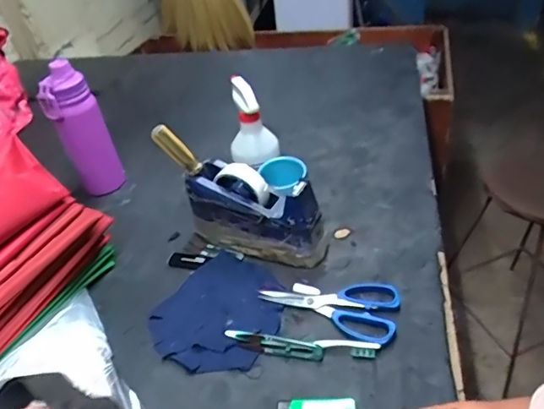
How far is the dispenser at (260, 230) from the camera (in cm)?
67.6
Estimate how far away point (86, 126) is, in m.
0.768
